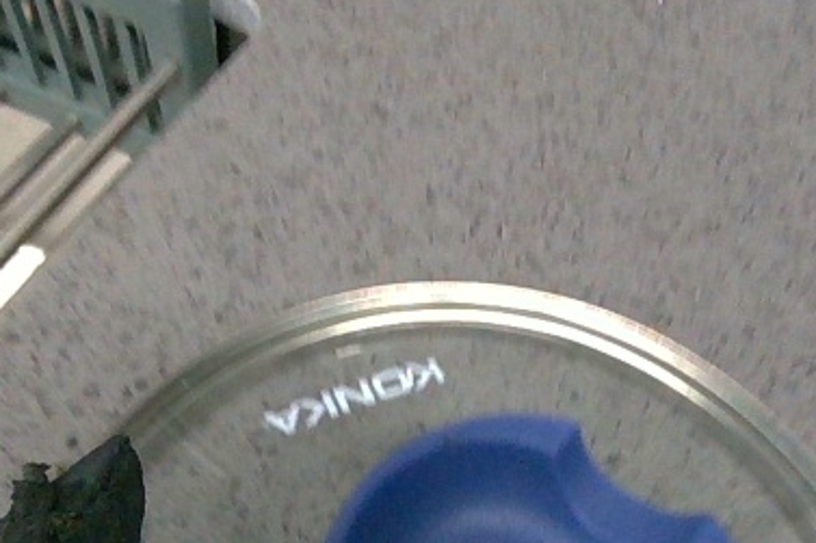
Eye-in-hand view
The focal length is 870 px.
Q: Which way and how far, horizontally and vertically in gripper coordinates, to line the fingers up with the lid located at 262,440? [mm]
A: Left: 40 mm / down: 43 mm.
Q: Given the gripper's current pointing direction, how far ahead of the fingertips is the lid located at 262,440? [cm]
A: 6.0 cm.
